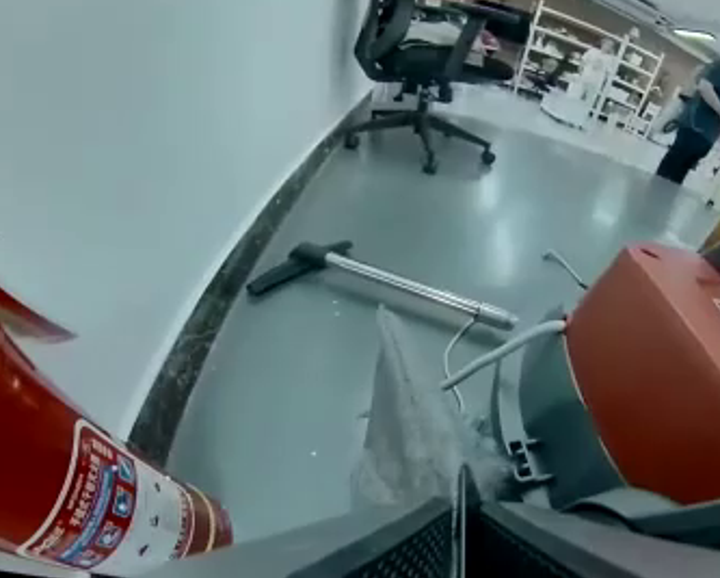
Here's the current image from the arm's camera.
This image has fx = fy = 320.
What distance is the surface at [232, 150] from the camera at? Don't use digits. sixty-six centimetres
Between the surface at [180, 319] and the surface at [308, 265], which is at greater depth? the surface at [308, 265]
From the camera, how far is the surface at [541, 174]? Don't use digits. one hundred forty-nine centimetres
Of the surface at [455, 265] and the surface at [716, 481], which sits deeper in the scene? the surface at [455, 265]
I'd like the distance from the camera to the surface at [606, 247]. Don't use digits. one hundred one centimetres
